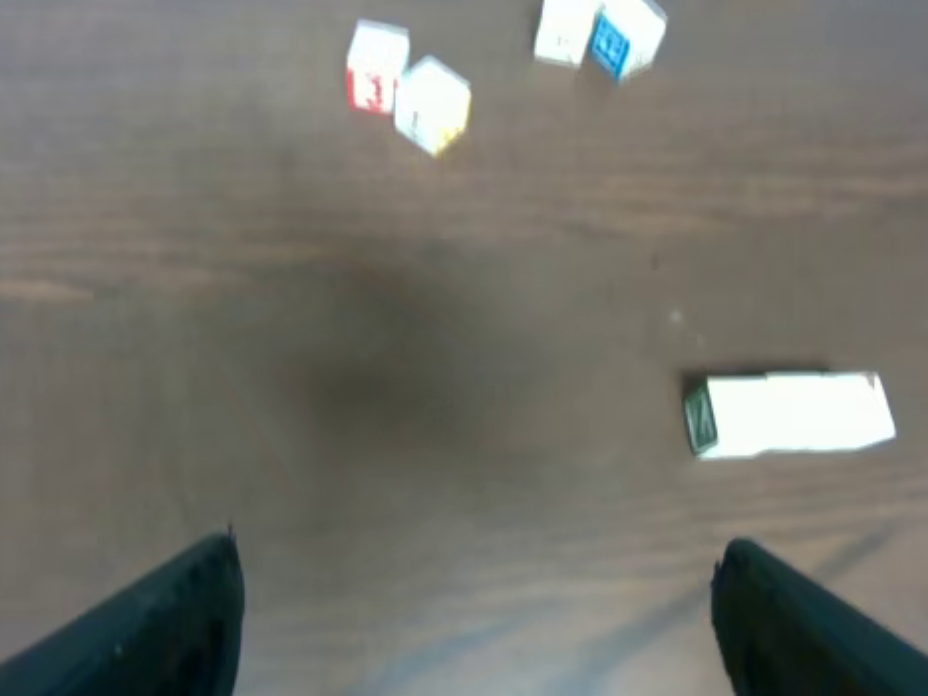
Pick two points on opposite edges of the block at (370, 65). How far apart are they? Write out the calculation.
Real size ~ 3.0 cm
Opposite edges: (348, 60), (402, 74)
Apparent size = sqrt((402 - 348)**2 + (74 - 60)**2) = 56 px
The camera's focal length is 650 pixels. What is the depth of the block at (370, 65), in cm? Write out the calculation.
Distance = focal length * real size / apparent size = 650 * 3.0 / 56 = 34.8 cm
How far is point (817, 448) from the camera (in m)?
0.327
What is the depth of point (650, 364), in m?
0.333
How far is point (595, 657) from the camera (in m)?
0.276
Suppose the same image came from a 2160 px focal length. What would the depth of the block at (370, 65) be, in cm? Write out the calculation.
Distance = focal length * real size / apparent size = 2160 * 3.0 / 56 = 115.7 cm
